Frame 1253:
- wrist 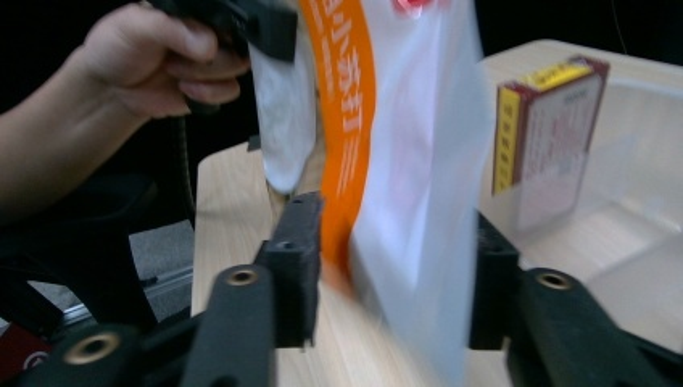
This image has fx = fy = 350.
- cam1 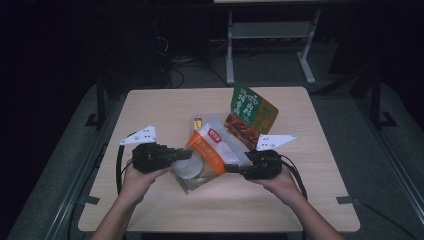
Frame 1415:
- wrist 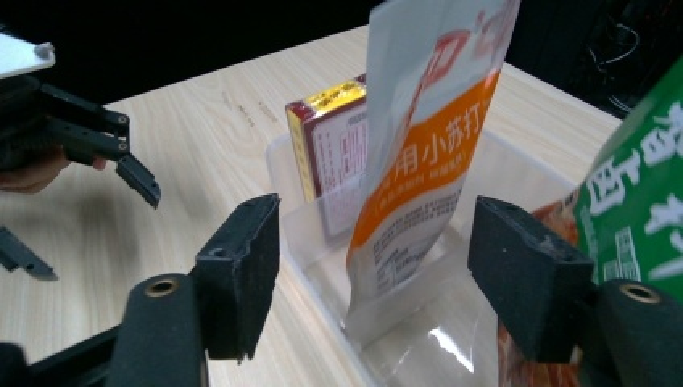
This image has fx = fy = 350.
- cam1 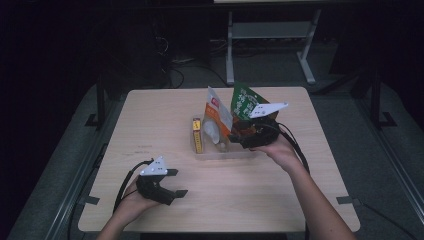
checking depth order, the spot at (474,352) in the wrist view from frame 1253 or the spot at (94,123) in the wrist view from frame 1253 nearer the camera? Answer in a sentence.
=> The spot at (474,352) in the wrist view from frame 1253 and the spot at (94,123) in the wrist view from frame 1253 differ in depth, and the closer of them is the spot at (474,352) in the wrist view from frame 1253.
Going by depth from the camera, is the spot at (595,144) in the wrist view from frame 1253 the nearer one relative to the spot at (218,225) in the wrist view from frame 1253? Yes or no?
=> yes
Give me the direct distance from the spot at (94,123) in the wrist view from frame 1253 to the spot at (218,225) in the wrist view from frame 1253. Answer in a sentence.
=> The 3D distance between the spot at (94,123) in the wrist view from frame 1253 and the spot at (218,225) in the wrist view from frame 1253 comes to 14.7 cm.
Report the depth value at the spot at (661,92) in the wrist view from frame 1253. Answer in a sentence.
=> From the lens, the spot at (661,92) in the wrist view from frame 1253 is about 22.8 cm away.
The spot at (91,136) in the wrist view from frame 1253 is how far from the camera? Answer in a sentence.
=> The distance between the lens and the spot at (91,136) in the wrist view from frame 1253 is 29.5 cm.
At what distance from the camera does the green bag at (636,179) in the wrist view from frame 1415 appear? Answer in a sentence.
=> The depth of the green bag at (636,179) in the wrist view from frame 1415 is 11.8 cm.
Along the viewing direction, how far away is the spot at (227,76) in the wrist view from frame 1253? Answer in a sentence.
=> The distance from the camera to the spot at (227,76) in the wrist view from frame 1253 is 24.1 cm.
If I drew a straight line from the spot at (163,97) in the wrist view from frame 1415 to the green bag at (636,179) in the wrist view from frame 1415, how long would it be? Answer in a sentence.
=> A string stretched from the spot at (163,97) in the wrist view from frame 1415 to the green bag at (636,179) in the wrist view from frame 1415 would measure 49.8 cm.
